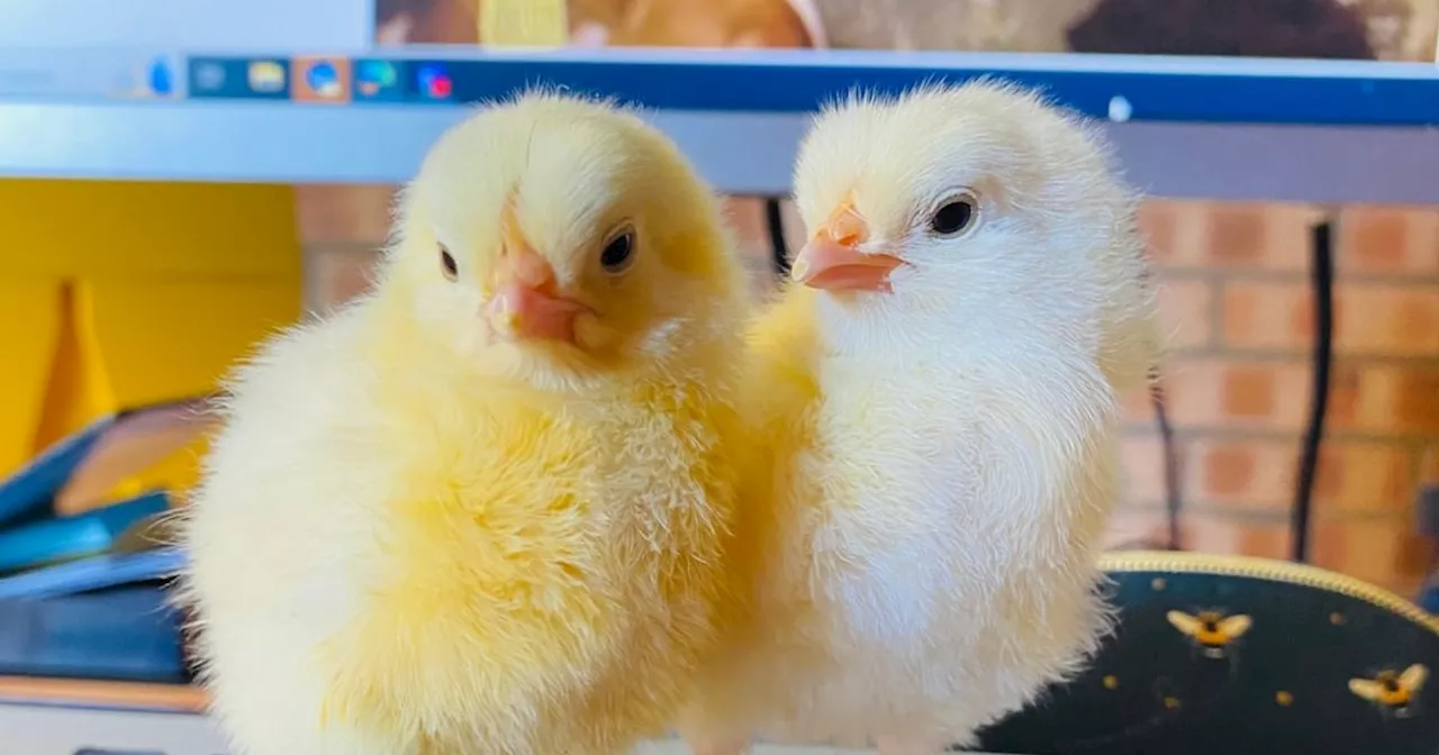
What distance separates the yellow chick seen at (934,423) from the camera?
Answer: approx. 21.7 centimeters
Is distance camera to the point at (289,558) smaller than 10 centimeters? Return a boolean.
Answer: false
Range to the point at (415,506)?
Answer: approx. 20.3 centimeters
Please give distance of the point at (659,506) from the yellow chick seen at (934,423).
Answer: approx. 3.5 centimeters
What is the depth value of the point at (919,353)?
Answer: approx. 22.2 centimeters
